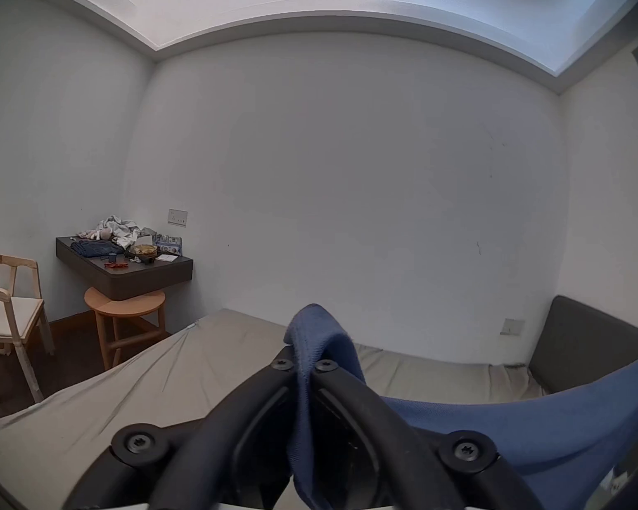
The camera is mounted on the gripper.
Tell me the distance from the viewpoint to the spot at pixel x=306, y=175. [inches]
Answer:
The depth is 46.7 inches.
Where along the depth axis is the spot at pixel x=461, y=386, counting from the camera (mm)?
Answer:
Its depth is about 905 millimetres.
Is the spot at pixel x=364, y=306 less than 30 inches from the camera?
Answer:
No
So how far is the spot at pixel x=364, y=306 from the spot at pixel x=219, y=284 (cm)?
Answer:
roughly 86.3 centimetres
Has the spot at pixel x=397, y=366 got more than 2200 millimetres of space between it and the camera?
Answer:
No
